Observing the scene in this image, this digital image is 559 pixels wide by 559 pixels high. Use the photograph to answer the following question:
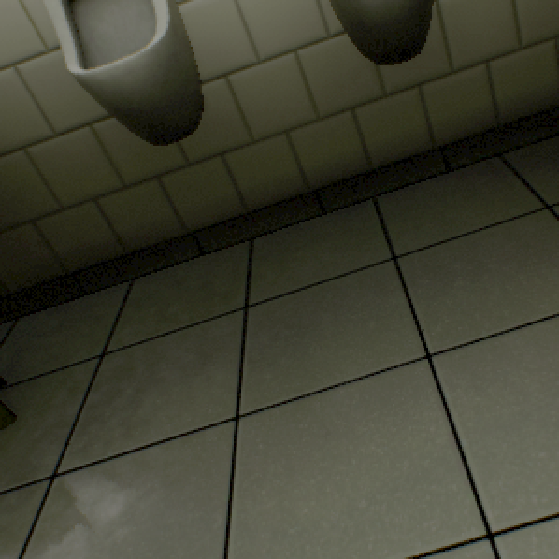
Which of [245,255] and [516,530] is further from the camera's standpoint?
[245,255]

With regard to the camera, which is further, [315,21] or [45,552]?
[315,21]

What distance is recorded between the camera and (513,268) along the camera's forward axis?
1582mm

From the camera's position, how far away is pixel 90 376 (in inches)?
77.4

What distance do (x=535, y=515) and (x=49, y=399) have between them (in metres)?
1.49

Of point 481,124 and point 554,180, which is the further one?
point 481,124

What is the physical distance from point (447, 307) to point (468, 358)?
22 cm

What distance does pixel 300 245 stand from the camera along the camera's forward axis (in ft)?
7.12

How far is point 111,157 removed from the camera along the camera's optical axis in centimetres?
223

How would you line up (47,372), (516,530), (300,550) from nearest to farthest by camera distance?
(516,530) → (300,550) → (47,372)

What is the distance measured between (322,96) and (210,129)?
415 millimetres

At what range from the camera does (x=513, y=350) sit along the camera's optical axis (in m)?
1.33

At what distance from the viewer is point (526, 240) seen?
1.66 metres

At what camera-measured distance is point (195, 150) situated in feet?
7.25

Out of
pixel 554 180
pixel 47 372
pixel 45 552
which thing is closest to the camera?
pixel 45 552

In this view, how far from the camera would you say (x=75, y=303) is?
2476mm

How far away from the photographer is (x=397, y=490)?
1152 mm

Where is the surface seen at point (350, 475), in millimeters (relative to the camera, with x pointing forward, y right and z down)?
(1229, 154, 407)

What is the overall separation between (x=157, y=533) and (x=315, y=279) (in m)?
0.90

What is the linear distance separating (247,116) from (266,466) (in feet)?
4.17

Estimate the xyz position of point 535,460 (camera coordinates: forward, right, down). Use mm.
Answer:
(1077, 488, 344)

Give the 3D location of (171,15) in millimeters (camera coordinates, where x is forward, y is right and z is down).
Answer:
(1835, -308, -783)

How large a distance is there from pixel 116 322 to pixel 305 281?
72cm
